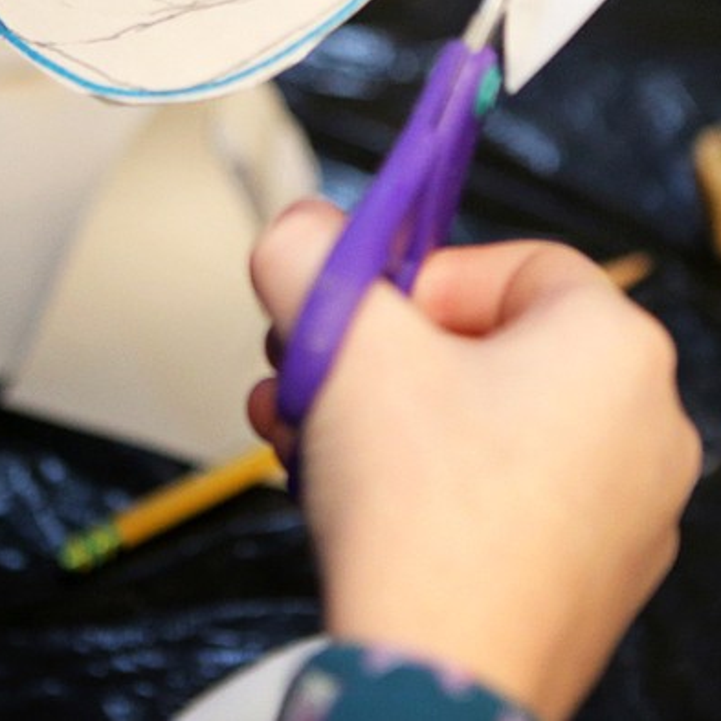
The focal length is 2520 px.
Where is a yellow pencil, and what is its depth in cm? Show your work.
Position in the image: (228, 477)
Edge pixels: (65, 564), (652, 263)
Size in pixels = sqrt((652 - 65)^2 + (564 - 263)^2) = 660 px
Real size: about 14.4 cm
Distance from the camera = focal length * real size / size in pixels = 2520 * 14.4 / 660 = 55.0 cm
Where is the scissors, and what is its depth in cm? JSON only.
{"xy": [402, 199], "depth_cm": 40.3}
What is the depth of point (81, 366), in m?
0.578
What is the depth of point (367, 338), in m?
0.389
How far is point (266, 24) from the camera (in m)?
0.453
